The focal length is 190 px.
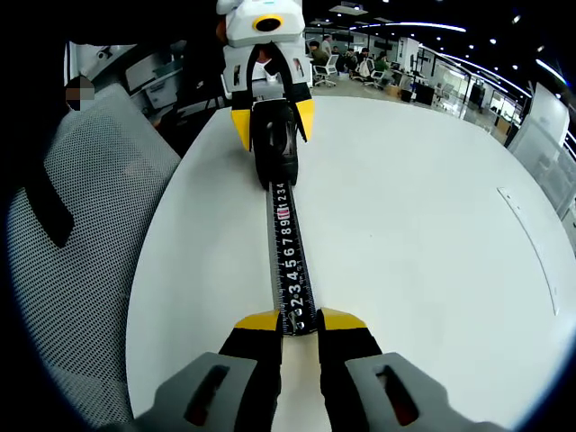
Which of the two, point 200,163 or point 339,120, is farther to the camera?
point 339,120

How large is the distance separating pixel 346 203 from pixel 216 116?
0.424 m

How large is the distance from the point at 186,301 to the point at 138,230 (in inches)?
5.62

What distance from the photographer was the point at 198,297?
132 mm

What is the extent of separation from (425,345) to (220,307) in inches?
6.35

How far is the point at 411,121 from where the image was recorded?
36.7cm

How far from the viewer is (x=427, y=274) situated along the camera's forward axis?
13.5cm

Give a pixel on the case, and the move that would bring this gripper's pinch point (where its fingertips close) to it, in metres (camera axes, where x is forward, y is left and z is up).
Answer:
[273,136], offset (0.042, 0.025, 0.142)

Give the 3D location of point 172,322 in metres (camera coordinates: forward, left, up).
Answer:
(0.116, 0.101, -0.083)

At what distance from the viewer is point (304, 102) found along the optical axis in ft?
0.595

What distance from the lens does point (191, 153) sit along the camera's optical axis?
0.943 feet

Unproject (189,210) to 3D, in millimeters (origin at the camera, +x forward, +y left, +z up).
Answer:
(196, 122, 13)

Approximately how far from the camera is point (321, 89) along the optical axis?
9.847 feet

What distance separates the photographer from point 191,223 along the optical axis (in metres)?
0.182

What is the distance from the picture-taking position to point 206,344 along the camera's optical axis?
0.354 ft

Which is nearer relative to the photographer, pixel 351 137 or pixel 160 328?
pixel 160 328

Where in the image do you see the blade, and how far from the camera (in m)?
(290, 261), 0.136 m

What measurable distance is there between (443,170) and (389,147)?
0.332 ft

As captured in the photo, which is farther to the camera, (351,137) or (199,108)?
(199,108)
